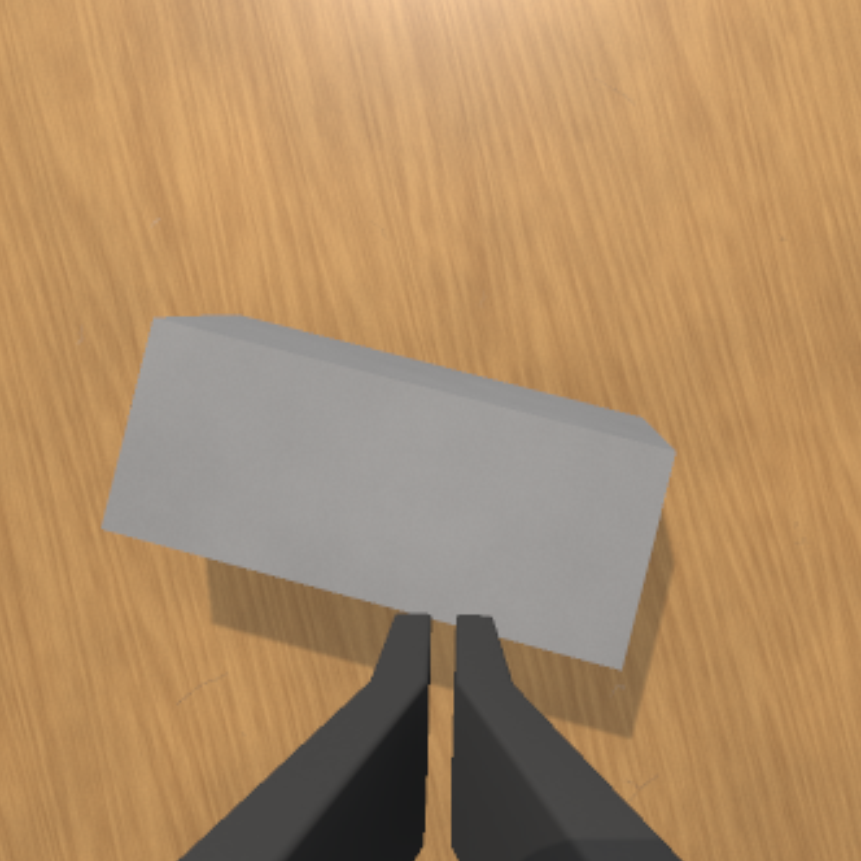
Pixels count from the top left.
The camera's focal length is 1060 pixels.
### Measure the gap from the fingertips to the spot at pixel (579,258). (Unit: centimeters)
Estimated at 16.5 centimeters.

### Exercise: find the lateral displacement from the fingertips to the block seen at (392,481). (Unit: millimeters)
Best guess: 12 millimeters left.

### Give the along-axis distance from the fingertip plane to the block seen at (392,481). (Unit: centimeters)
Around 8.5 centimeters to go.

